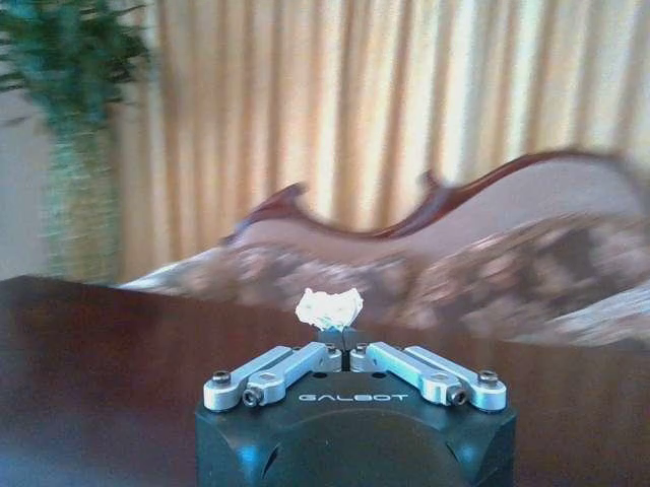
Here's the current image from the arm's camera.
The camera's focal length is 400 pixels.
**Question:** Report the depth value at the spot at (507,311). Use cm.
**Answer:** 128.8 cm

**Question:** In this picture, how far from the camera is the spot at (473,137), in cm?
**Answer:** 200.1 cm

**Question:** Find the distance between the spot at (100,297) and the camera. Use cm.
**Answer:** 56.5 cm

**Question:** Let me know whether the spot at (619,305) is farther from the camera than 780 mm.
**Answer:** yes

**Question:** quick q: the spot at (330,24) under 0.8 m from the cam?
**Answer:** no

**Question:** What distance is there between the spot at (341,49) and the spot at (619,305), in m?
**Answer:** 1.709 m

